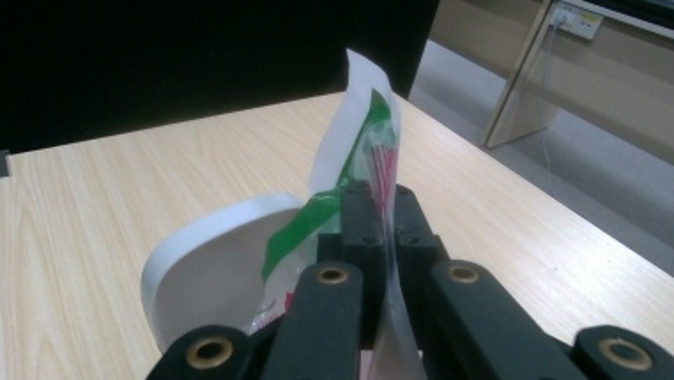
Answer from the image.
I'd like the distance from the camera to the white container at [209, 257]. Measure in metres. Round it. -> Close to 0.13 metres.
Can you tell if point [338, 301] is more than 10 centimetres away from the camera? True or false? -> false
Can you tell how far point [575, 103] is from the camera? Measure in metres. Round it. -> About 1.53 metres.
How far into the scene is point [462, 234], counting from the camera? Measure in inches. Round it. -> The depth is 16 inches.
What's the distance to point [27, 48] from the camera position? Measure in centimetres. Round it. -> Point [27, 48] sits about 57 centimetres away.
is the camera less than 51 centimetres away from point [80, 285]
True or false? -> true
